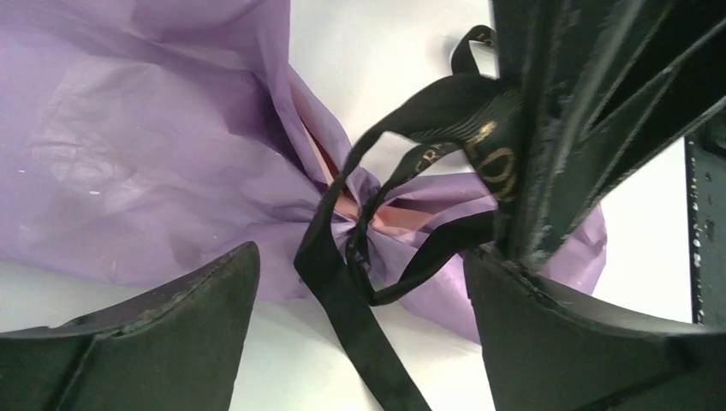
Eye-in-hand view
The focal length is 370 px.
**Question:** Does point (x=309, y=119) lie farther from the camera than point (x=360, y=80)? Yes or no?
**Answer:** No.

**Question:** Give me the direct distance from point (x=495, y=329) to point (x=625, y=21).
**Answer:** 87 millimeters.

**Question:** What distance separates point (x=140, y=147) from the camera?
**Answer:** 190 millimeters.

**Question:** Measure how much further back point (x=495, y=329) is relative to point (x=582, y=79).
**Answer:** 40 millimeters.

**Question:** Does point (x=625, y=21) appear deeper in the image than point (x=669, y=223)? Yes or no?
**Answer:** No.

